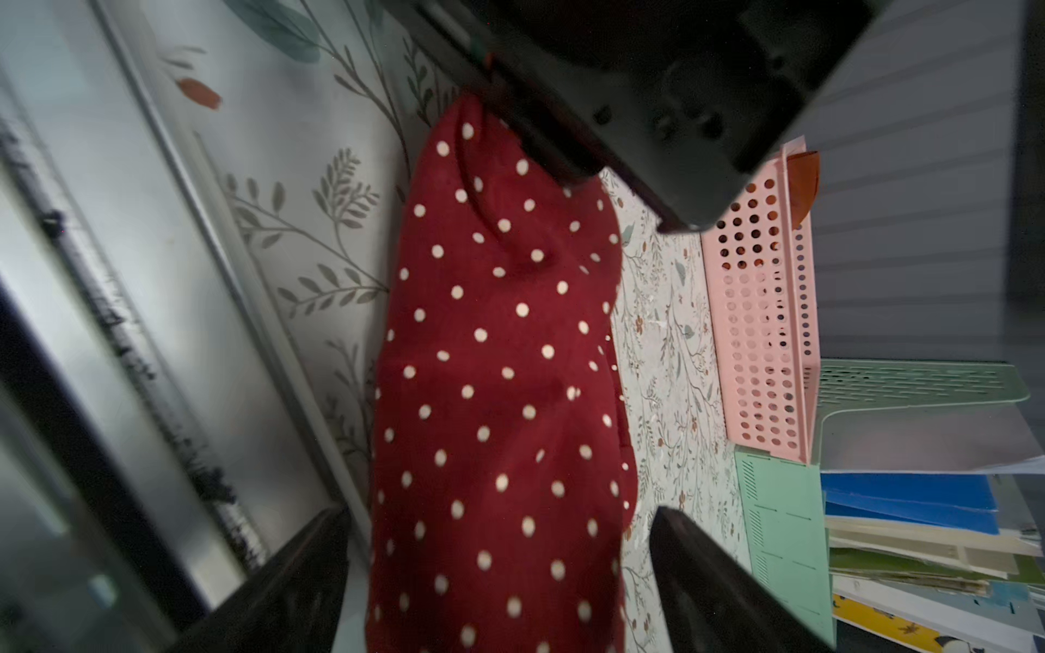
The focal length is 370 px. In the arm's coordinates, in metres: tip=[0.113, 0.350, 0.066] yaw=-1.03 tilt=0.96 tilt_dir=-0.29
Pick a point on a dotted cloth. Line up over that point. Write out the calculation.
Dotted cloth: at (506, 488)
Going straight down, the gripper lands at: (511, 530)
Gap right in the picture: about -0.008 m
Gap up in the picture: about 0.013 m
Picture right, in the arm's axes = (cos(yaw), sin(yaw)) = (cos(-1.03), sin(-1.03)) = (0.515, -0.857)
Picture up, in the arm's axes = (-sin(yaw), cos(yaw)) = (0.857, 0.515)
Move = gap right * picture right + gap up * picture up = -0.008 * (0.515, -0.857) + 0.013 * (0.857, 0.515) = (0.007, 0.014) m
Goal = tip + move = (0.113, 0.350) + (0.007, 0.014) = (0.120, 0.364) m
Length of the move = sqrt(0.007^2 + 0.014^2) = 0.016 m
Already lined up (within 0.02 m)? 0.016 < 0.02, so yes
